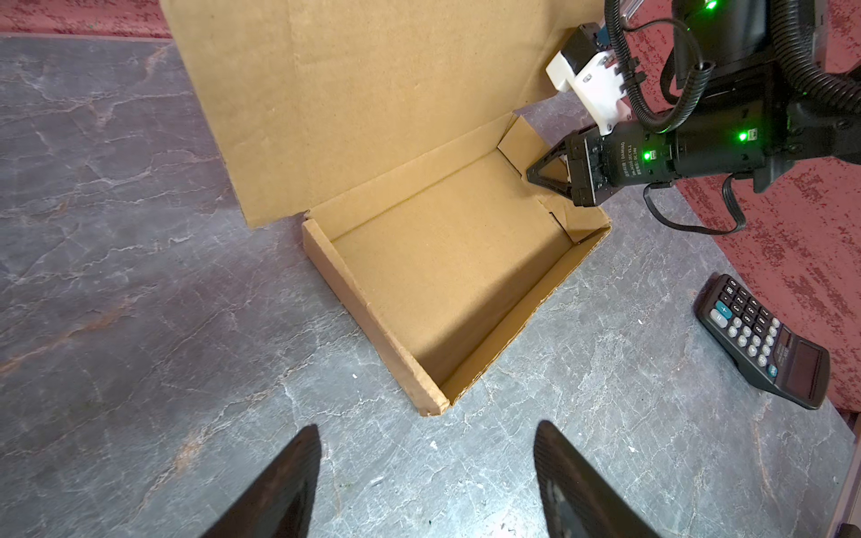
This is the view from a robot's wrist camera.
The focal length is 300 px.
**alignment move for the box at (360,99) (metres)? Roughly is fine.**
Left: 0.04 m, then up: 0.09 m

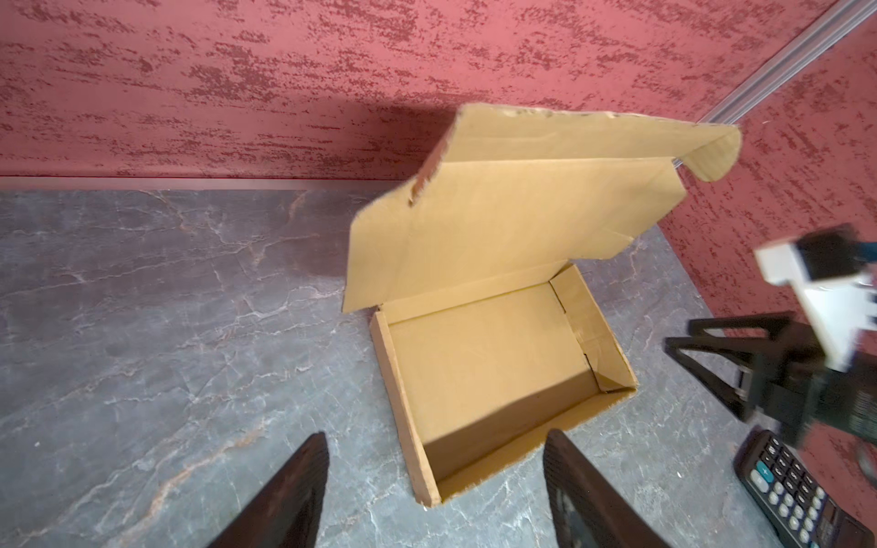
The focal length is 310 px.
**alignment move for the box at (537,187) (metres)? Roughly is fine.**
Right: 0.08 m, then up: 0.04 m

